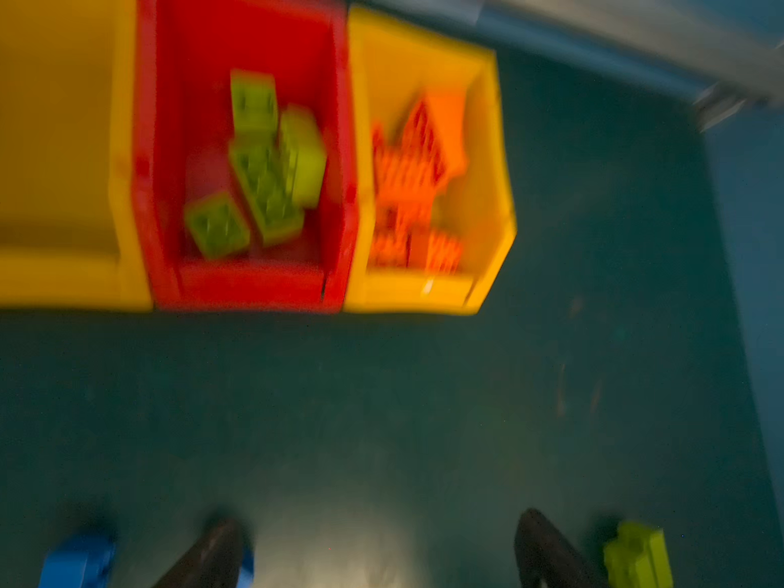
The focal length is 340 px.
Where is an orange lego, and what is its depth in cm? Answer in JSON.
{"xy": [435, 247], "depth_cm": 27.1}
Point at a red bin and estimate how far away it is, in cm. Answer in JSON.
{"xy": [199, 39], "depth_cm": 23.0}
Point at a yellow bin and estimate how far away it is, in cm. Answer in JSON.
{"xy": [404, 59], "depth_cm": 25.8}
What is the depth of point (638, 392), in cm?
38.4
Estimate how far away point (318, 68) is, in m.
0.260
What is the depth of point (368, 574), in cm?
26.2
